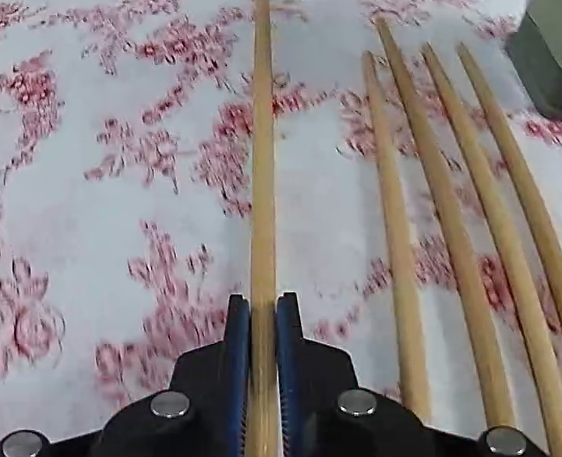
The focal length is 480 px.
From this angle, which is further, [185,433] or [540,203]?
[540,203]

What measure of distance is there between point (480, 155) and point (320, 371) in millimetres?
110

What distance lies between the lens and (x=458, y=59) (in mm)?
189

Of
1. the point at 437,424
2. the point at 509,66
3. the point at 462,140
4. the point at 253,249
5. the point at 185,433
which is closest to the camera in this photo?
the point at 185,433

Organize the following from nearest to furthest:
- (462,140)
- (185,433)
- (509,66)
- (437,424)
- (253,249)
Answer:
(185,433), (437,424), (253,249), (462,140), (509,66)

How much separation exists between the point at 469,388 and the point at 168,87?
0.145 m

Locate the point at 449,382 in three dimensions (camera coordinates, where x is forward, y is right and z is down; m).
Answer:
(0.121, 0.046, 0.042)

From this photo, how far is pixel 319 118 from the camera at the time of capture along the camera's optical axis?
0.549 ft

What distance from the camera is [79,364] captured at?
11.9cm

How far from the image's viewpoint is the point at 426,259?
14.0cm

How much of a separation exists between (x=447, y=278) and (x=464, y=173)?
4.2 centimetres

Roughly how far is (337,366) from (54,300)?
0.283 feet

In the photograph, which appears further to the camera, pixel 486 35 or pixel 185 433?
pixel 486 35

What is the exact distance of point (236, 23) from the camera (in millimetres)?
193

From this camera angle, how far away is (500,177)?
158mm

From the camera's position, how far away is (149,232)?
14.1cm

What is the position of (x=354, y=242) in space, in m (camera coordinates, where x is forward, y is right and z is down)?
(0.142, 0.022, 0.004)

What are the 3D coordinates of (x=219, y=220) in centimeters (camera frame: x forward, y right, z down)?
(14.4, -1.8, -0.2)

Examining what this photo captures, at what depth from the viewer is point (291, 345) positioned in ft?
0.315

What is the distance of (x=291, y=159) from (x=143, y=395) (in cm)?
8.7

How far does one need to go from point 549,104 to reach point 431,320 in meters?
0.113

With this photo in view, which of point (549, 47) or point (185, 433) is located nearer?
point (185, 433)

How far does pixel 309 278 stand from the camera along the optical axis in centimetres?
13.6
